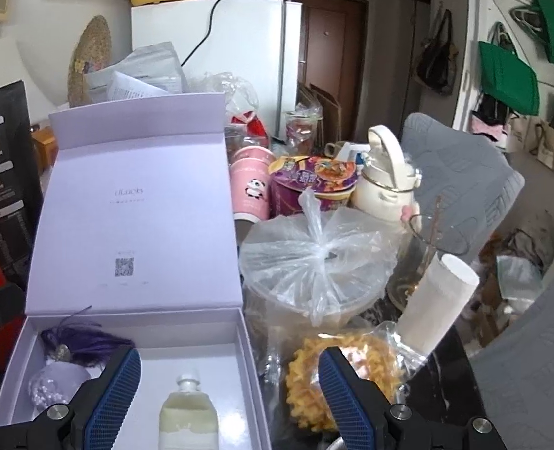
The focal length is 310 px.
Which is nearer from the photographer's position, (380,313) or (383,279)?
(383,279)

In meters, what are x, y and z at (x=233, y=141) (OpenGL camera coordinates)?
(-0.082, 0.167, -0.587)

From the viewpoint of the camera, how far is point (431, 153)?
26.63 inches

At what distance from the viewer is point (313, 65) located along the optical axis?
3362 mm

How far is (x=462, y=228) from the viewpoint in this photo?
50.2 cm

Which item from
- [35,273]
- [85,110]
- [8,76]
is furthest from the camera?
[8,76]

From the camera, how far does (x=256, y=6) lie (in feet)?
2.374

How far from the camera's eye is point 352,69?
3.347 m

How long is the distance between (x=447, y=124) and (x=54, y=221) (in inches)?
78.38

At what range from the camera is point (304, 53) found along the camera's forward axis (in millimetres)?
3285

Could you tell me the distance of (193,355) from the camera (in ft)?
0.897

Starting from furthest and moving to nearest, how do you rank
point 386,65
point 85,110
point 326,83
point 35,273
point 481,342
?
1. point 326,83
2. point 386,65
3. point 481,342
4. point 85,110
5. point 35,273

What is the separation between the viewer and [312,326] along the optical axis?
24.8 centimetres

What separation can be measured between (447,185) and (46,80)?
909 millimetres

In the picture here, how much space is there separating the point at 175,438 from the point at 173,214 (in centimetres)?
21.3

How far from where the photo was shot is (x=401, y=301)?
37.0cm

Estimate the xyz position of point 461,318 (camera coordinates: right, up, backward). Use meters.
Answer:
(1.034, -0.459, -1.401)

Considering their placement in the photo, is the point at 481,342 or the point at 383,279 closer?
the point at 383,279

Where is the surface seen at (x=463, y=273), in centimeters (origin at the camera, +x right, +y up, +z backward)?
(17.3, -3.7, -23.9)

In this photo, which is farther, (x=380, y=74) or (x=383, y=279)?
(x=380, y=74)

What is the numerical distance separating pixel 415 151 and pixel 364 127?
9.774 ft

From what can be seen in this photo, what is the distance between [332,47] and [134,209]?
3.743m

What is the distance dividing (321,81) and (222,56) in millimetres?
3046
